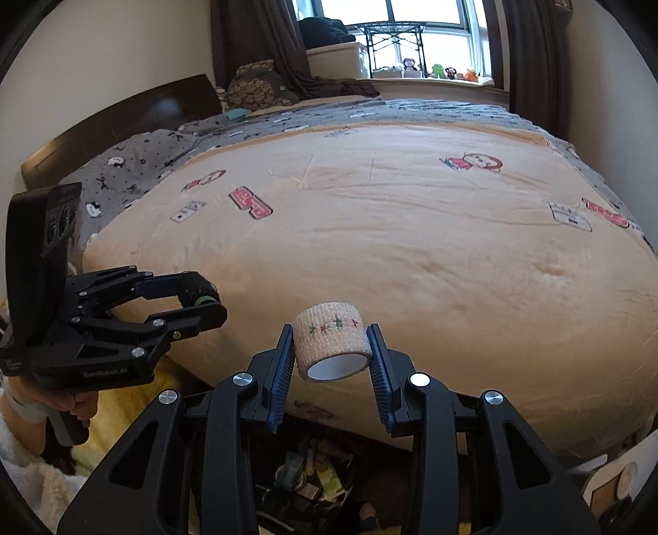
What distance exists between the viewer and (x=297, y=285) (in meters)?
0.216

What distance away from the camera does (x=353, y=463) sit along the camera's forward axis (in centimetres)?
42.2

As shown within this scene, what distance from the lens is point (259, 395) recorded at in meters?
0.071

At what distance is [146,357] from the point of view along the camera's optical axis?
0.094m

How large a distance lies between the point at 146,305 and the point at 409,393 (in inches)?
13.50

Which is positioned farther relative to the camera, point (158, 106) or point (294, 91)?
point (294, 91)

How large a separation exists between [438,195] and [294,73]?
173.3 cm

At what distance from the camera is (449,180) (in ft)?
1.019

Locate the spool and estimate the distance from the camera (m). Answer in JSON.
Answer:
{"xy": [198, 290], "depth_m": 0.156}

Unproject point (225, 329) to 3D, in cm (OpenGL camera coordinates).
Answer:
(-9.9, -5.7, -22.8)

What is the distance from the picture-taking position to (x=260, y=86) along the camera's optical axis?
1411 mm

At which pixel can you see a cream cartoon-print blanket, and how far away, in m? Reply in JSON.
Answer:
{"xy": [411, 247], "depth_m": 0.220}

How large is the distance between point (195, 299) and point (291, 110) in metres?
1.446

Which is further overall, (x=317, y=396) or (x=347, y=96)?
(x=347, y=96)

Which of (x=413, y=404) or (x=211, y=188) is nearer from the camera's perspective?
(x=413, y=404)

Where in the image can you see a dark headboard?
(123,128)

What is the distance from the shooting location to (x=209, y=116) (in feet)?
4.680

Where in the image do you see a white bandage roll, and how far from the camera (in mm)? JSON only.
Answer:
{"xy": [331, 344], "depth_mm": 98}

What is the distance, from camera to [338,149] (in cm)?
48.2

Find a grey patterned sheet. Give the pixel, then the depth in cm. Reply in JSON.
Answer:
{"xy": [136, 165], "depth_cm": 77.0}

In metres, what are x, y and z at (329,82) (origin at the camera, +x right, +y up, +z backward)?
(0.013, 1.307, -1.403)

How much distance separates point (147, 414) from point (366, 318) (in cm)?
15.4
